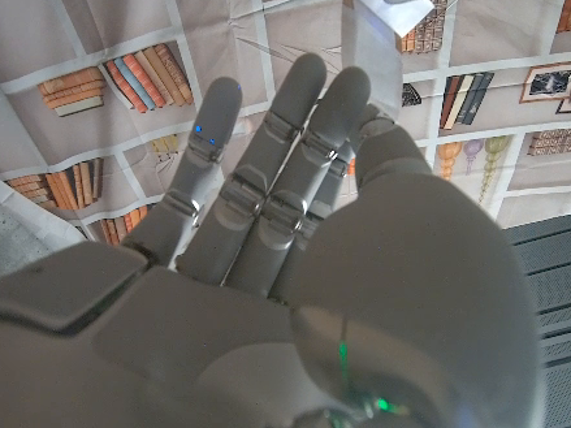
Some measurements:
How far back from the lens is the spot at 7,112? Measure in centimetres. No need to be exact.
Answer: Around 56 centimetres.
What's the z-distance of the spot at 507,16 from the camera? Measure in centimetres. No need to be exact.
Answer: Around 58 centimetres.
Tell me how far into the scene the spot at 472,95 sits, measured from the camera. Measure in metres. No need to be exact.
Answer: Around 0.65 metres.
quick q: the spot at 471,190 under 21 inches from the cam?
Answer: Nope.
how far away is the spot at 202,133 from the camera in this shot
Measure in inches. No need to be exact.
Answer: Around 5 inches.
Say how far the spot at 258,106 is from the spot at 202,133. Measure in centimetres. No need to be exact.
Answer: Around 53 centimetres.
